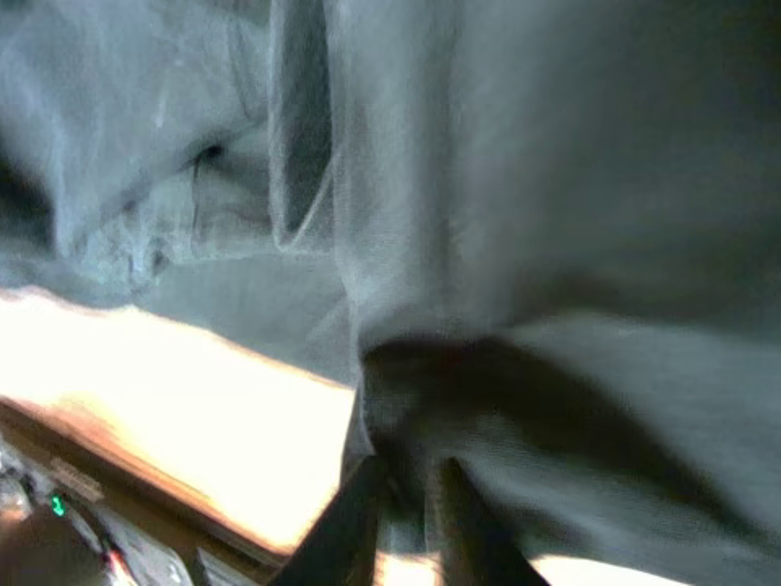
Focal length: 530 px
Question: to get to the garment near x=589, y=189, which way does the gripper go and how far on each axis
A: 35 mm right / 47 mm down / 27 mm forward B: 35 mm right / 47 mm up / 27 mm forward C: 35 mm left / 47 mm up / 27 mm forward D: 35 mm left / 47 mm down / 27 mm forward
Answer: B

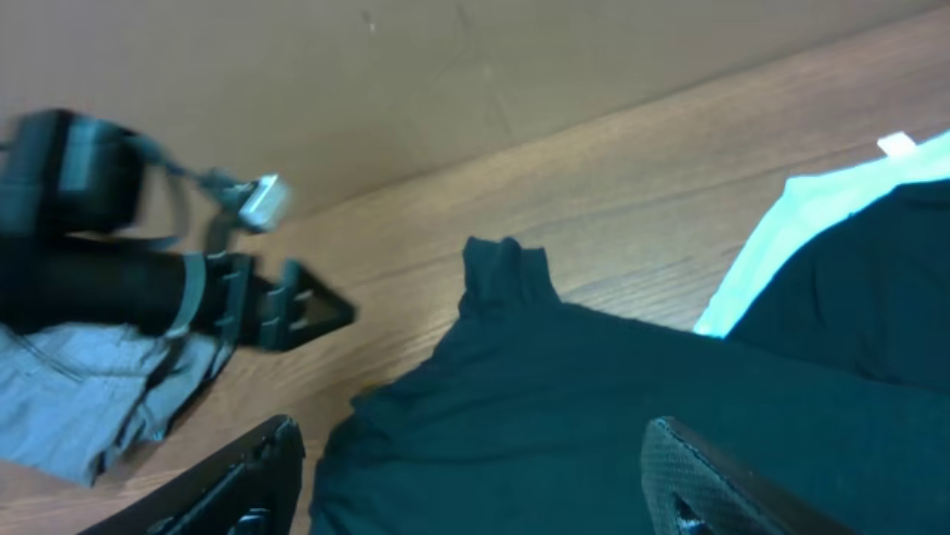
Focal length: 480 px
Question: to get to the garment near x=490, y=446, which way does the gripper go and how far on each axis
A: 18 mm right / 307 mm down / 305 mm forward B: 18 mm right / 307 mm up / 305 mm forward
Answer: A

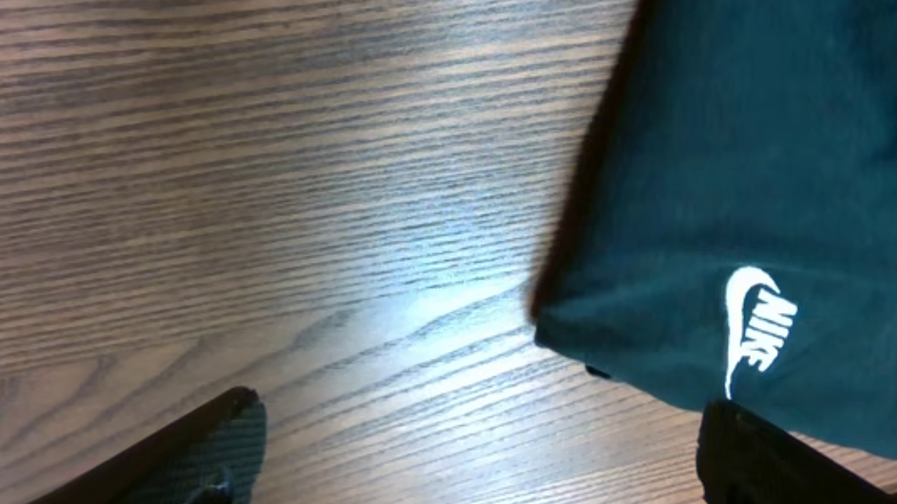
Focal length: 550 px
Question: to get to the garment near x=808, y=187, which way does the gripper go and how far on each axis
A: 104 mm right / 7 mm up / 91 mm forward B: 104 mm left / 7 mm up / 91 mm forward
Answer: A

